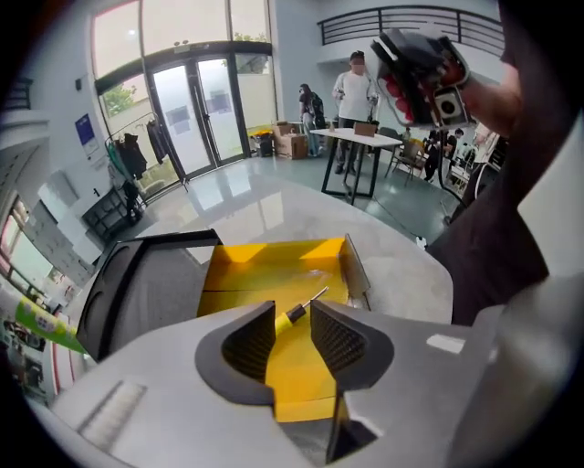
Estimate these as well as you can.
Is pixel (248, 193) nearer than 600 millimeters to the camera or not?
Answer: yes
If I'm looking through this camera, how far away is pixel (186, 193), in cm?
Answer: 216.3 centimeters
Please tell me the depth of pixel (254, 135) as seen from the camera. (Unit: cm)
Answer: 283.0 centimeters
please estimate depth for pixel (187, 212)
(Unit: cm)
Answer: 169.8 centimeters
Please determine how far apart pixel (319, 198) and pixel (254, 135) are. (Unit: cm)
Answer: 348.0 centimeters
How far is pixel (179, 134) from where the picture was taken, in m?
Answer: 1.923 meters
